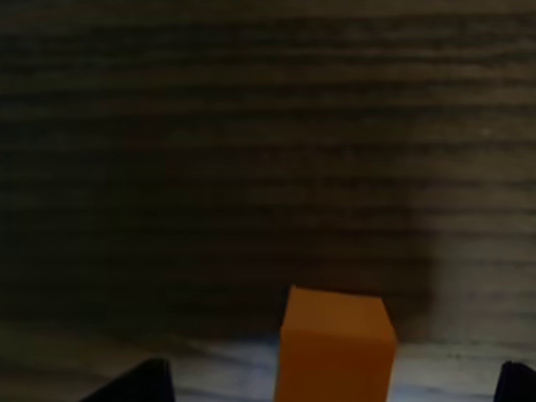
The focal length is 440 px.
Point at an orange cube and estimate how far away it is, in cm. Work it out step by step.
Position in the image: (332, 363)
Opposite edges: (278, 356), (392, 367)
Size in pixels = sqrt((392 - 278)^2 + (367 - 356)^2) = 115 px
True size: about 2.6 cm
Distance = focal length * true size / size in pixels = 440 * 2.6 / 115 = 9.9 cm
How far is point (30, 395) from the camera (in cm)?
12.7
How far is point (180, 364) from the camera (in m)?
0.127
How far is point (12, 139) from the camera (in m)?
0.114
